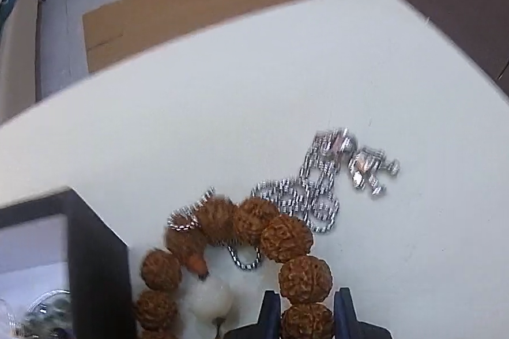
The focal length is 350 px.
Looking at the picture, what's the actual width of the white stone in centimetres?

It's about 2.0cm across.

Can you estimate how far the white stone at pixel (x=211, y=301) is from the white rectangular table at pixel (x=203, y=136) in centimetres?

Approximately 9.1cm.

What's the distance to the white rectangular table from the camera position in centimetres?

18.1cm, roughly.

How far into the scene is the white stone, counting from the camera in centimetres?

13.4cm, roughly.

